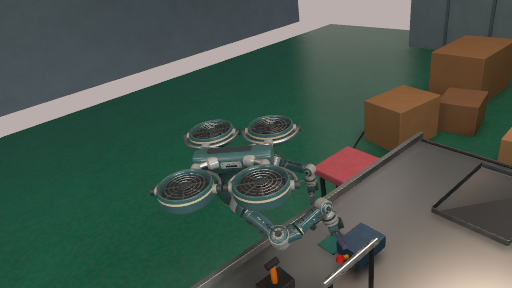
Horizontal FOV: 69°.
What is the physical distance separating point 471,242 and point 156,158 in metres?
3.716

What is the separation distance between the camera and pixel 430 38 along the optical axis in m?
6.863

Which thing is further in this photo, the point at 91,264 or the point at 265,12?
the point at 265,12

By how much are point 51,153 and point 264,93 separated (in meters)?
3.299

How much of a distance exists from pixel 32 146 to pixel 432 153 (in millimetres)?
5469

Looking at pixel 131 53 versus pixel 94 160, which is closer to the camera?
pixel 94 160

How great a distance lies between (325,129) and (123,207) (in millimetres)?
2559

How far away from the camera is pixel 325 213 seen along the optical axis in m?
1.493

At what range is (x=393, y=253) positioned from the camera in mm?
1708

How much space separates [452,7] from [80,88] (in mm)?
7240

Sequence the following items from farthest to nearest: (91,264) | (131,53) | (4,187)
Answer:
(131,53), (4,187), (91,264)

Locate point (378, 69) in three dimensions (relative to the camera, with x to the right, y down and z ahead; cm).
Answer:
(210.6, -128.1, 637.2)

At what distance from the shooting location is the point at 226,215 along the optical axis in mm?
3471

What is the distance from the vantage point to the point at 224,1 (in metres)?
9.172

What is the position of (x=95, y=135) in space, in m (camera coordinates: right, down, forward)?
(-2.411, -0.128, 5.566)

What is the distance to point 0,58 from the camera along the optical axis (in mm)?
6707

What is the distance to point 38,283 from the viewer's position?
9.966 ft

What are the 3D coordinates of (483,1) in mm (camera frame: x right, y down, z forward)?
(3652, -2287, 5948)

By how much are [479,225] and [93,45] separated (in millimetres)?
7697

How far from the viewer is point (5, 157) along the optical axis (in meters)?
5.319

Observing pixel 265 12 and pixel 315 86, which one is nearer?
pixel 315 86

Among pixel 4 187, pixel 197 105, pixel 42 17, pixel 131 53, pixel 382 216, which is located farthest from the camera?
pixel 131 53

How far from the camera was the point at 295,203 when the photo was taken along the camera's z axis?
11.433 ft
